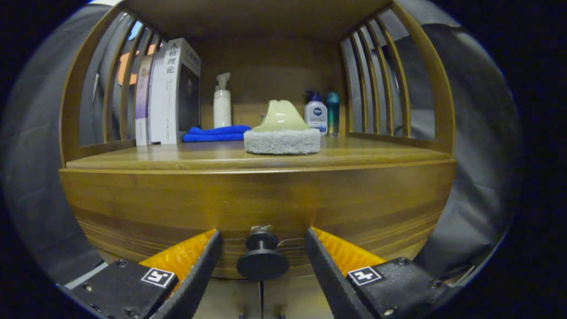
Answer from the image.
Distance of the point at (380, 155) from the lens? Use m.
0.153 metres.
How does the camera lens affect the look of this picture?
Wide fisheye distortion with dark corners
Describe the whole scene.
A wooden shelf with slatted sides holds upright books, a blue cloth, several bottles and a pale yellowish object on a fuzzy grey-white base. Below the shelf is a wooden drawer front with a dark round knob. Two gripper fingers with orange pads and black-and-white markers reach in from the bottom of the picture.
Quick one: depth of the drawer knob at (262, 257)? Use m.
The camera is 0.105 metres from the drawer knob at (262, 257).
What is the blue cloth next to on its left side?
The blue cloth is next to some upright books.
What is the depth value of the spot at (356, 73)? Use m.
Its depth is about 0.410 metres.
